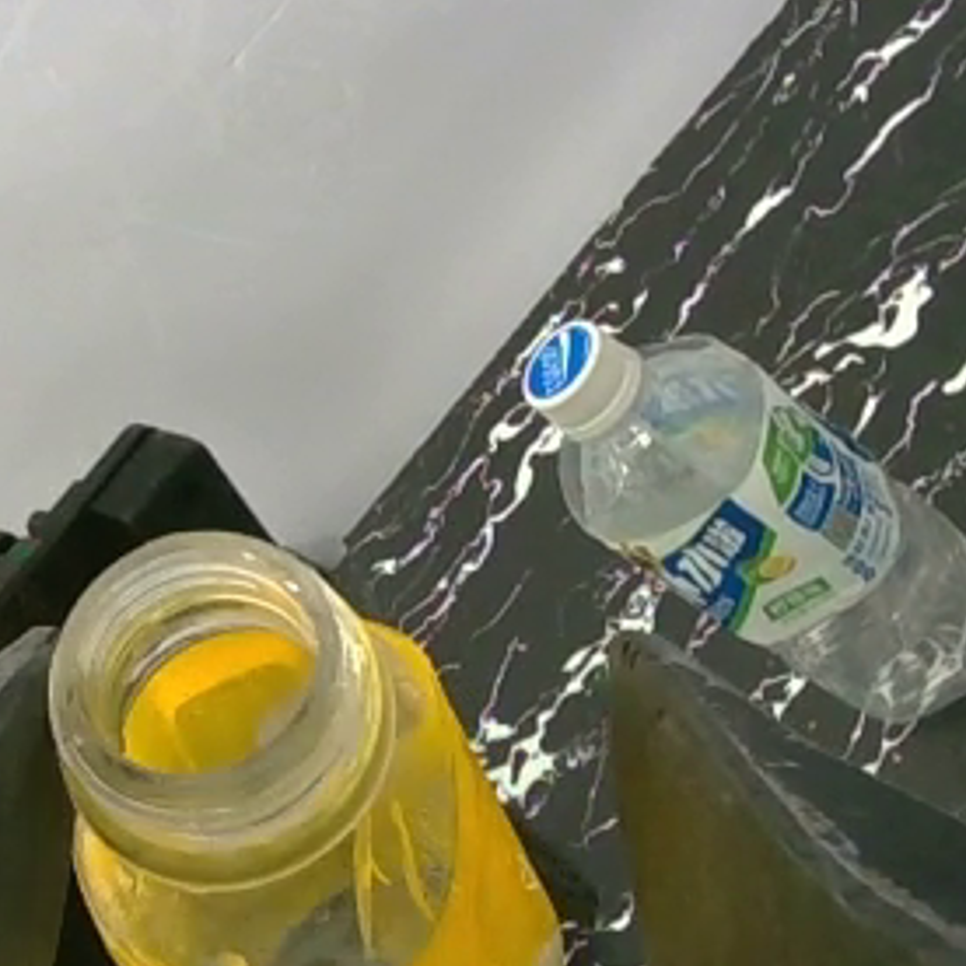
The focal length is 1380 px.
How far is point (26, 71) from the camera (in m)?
0.717
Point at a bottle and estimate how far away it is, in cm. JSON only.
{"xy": [306, 876], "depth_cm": 13.9}
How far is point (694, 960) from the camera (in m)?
0.104
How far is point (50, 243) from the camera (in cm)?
76.3
